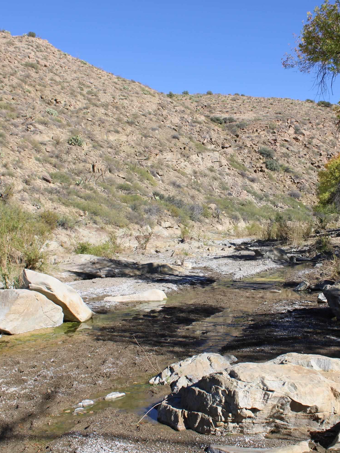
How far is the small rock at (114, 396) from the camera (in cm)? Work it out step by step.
Edge pixels: (103, 399), (125, 393)
Real span ≈ 23.7 cm
Apparent span = √((125 − 103)² + (399 − 393)²) = 23 px
Focal length ≈ 410 px
Distance = focal length × real span ÷ apparent span = 410 × 23.7 ÷ 23 = 422.5 cm
